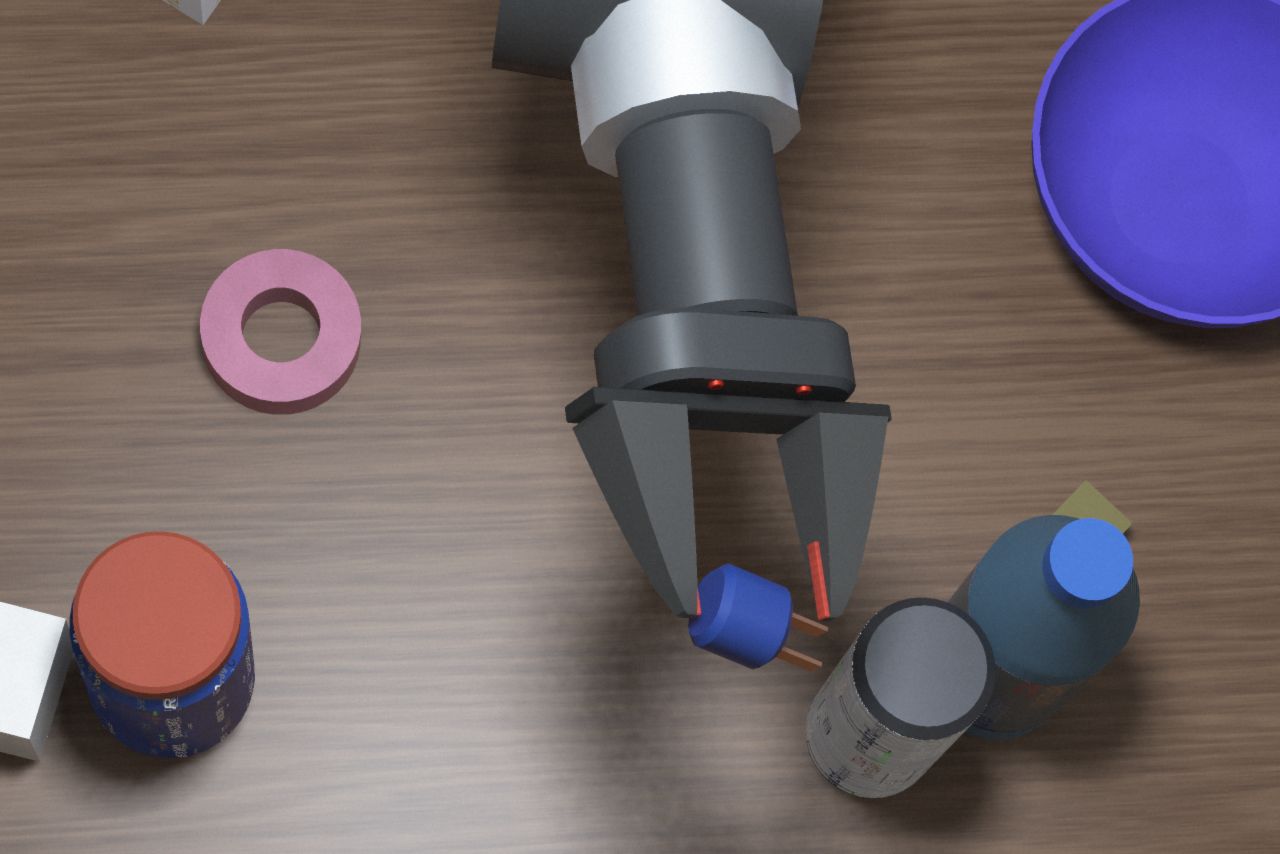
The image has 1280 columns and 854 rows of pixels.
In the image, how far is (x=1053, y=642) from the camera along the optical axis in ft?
3.94

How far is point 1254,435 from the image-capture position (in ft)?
4.53

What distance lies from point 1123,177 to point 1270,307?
0.09 metres

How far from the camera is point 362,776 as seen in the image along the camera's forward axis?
4.293ft

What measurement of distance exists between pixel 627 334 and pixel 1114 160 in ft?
1.33

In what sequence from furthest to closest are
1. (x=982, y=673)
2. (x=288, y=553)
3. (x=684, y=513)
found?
(x=288, y=553)
(x=982, y=673)
(x=684, y=513)

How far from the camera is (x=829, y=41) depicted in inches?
55.67

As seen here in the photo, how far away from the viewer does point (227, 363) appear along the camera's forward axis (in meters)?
1.33

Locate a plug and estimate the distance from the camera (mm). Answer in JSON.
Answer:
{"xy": [748, 619], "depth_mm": 1051}

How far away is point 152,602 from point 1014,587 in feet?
1.03

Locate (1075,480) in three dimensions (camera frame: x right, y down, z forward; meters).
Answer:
(0.181, 0.022, 1.369)

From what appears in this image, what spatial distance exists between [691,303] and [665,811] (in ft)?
1.01

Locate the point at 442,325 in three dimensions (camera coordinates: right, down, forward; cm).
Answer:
(-8.2, -4.2, 136.3)

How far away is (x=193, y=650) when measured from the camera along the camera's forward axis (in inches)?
46.96

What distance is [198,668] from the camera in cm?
119.1

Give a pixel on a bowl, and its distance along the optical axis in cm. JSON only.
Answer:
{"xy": [1168, 157], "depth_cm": 140.9}

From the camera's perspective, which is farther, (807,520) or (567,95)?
(567,95)

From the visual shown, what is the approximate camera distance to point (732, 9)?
43.27 inches

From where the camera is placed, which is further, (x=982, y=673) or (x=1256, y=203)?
(x=1256, y=203)
